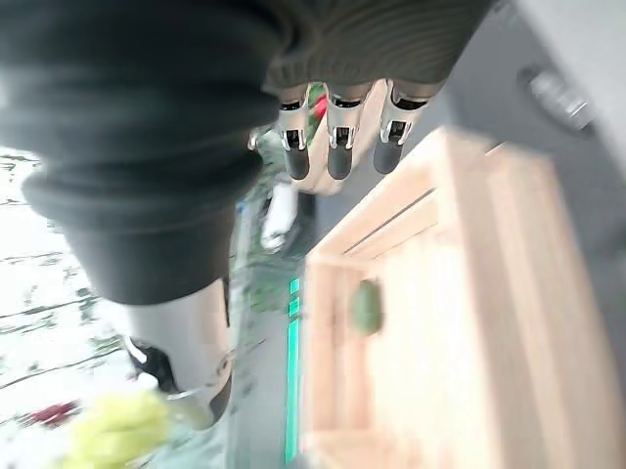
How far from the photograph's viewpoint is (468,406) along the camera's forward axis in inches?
8.02

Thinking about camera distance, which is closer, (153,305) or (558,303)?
(153,305)

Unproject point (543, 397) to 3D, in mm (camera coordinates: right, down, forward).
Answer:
(168, 101, 213)

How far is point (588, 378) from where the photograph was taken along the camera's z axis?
0.769 feet

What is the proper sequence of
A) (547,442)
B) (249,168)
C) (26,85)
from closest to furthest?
1. (26,85)
2. (249,168)
3. (547,442)

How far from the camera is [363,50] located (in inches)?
2.92

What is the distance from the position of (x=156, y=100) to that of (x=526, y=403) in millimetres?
266

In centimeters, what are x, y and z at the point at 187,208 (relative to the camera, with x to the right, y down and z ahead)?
(-2.1, -0.8, 5.7)

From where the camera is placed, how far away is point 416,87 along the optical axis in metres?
0.102

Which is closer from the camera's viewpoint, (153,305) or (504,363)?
(153,305)

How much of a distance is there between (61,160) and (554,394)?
298mm

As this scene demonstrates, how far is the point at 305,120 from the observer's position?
0.163 m

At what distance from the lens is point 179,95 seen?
0.049 metres

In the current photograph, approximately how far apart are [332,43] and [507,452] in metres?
0.238

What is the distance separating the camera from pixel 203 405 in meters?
0.083

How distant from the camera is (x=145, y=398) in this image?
0.280 meters

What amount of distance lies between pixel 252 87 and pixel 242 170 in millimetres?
15

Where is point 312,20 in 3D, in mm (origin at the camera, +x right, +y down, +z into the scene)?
(3, -46, 61)

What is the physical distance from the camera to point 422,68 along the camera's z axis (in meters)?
0.083

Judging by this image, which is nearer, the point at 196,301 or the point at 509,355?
the point at 196,301

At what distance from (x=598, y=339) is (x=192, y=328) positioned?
332 mm

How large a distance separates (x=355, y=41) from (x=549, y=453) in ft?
0.873

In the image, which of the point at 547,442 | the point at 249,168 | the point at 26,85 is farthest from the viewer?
the point at 547,442
